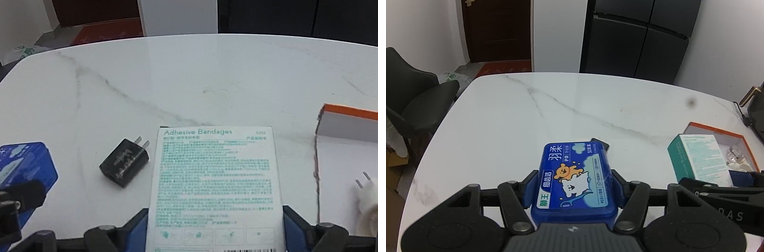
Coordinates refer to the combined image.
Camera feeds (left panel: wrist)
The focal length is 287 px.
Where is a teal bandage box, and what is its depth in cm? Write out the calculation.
Pixel: (216, 205)
Endpoints: (149, 209), (282, 208)
Apparent size = √((282 - 149)² + (209 - 208)²) = 133 px
Real size ≈ 6.1 cm
Depth = focal length × real size / apparent size = 287 × 6.1 / 133 = 13.2 cm
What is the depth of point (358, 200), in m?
0.275
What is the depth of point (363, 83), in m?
0.406
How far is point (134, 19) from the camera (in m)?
2.059
